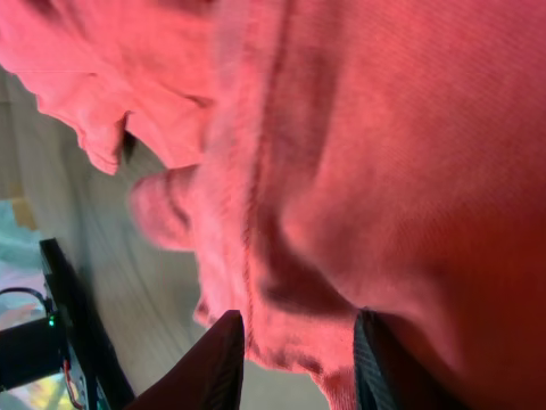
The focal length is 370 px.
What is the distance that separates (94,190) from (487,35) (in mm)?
332

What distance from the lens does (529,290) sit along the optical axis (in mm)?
66

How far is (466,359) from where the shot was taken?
7.7 centimetres

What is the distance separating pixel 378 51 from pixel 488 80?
0.023m

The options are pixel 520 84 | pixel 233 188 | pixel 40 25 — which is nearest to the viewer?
pixel 520 84

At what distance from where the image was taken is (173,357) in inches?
9.38

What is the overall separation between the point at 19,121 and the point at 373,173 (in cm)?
80.0

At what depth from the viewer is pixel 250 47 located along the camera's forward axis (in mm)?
94

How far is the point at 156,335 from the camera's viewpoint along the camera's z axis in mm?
259

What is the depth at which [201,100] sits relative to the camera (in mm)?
129

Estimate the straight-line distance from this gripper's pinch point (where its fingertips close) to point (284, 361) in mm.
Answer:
33

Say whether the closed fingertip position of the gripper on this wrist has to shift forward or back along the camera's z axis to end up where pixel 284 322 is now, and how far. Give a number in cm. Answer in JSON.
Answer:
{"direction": "forward", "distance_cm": 2.0}

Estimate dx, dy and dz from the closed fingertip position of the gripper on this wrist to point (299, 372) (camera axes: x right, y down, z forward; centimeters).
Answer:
(0.2, 2.1, 2.7)

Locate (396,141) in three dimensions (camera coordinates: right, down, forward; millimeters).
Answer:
(27, -14, 79)

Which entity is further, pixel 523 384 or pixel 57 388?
pixel 57 388

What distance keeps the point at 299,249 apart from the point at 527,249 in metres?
0.057

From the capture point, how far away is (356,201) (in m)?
0.090

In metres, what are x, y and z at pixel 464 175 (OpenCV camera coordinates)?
(0.038, -0.006, 0.070)

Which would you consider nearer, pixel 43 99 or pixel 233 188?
pixel 233 188

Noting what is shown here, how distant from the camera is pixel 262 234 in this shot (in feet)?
0.365

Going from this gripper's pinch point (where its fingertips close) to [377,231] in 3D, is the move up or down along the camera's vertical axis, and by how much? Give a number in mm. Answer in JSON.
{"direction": "up", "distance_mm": 28}

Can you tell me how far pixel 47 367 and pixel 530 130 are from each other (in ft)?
1.589

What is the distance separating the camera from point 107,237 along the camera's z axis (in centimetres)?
32.2

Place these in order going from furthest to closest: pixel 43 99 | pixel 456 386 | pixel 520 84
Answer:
pixel 43 99 → pixel 456 386 → pixel 520 84

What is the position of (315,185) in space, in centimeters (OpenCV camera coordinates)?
(1.1, -0.5, 9.7)
